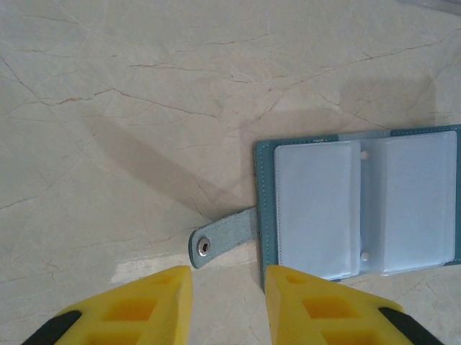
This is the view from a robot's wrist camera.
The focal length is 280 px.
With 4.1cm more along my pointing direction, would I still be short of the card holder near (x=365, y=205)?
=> Yes.
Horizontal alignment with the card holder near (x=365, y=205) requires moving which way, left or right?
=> Right.
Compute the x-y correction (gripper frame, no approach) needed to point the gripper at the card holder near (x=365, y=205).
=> Right 9.3cm, down 3.0cm.
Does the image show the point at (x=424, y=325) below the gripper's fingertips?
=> Yes.
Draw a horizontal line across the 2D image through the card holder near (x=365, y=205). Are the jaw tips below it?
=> Yes.
